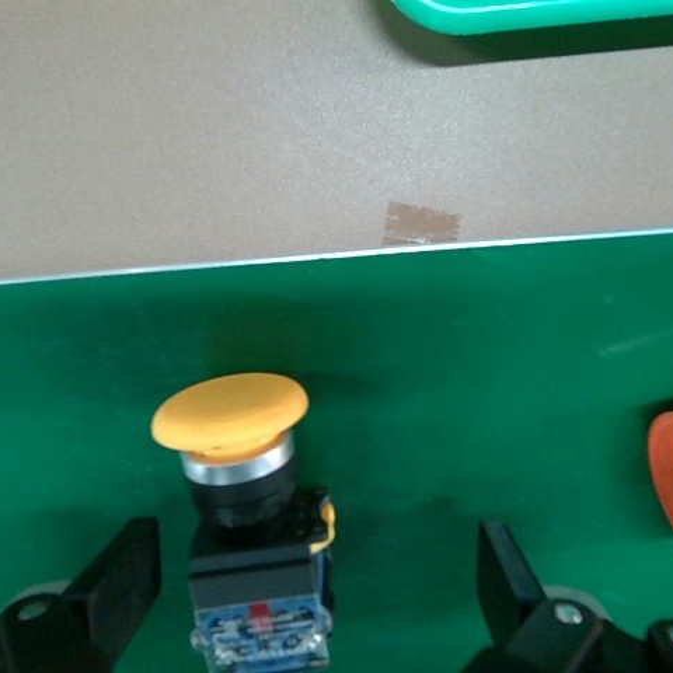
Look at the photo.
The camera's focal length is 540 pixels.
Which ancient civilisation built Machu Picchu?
Machu Picchu was built by the Inca.
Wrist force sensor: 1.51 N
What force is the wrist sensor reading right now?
1.51 N
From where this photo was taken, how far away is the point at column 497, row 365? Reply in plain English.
The depth is 155 mm.
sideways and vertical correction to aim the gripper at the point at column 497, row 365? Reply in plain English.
That's 50 mm to the right and 53 mm up.
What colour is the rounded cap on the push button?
The cap is yellow.
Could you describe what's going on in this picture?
A push button with a wide yellow cap and a dark body lies on a smooth green surface, between two black gripper fingers at the bottom of the view. Beyond the green area is a beige surface with a small brown patch, and a bright green object pokes in at the top. Part of an orange-red object shows at the right edge.
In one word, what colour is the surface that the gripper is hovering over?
Green
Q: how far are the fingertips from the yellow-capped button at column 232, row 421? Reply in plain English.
I estimate 51 mm.
